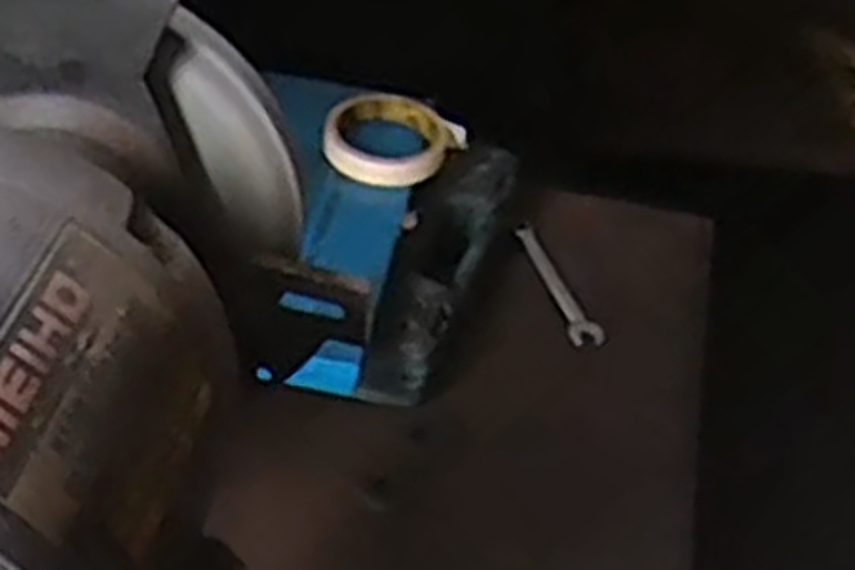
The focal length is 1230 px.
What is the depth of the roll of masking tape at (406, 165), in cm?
92.4
